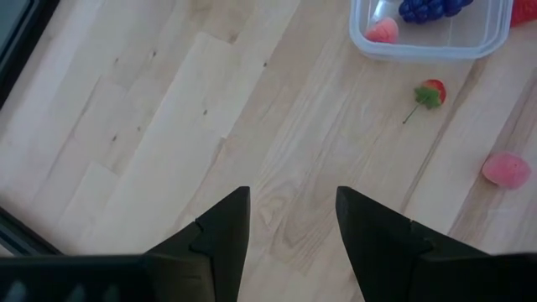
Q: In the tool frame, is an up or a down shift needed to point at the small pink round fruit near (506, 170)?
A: down
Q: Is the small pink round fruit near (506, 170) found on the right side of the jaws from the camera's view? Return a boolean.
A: true
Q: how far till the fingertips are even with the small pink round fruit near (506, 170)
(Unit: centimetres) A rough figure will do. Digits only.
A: 11
